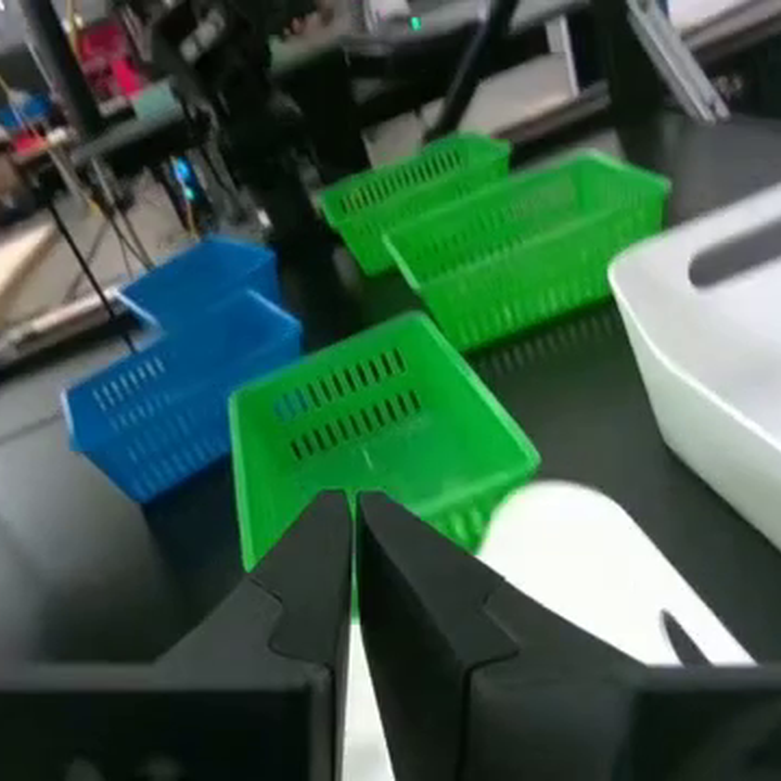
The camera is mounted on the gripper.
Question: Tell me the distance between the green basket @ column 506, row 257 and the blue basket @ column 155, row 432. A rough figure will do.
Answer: roughly 10 inches

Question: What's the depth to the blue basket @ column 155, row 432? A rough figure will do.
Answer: That's 18 inches.

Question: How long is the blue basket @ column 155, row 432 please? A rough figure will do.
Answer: close to 6 inches

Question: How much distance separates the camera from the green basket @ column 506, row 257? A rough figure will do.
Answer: It's about 18 inches away.

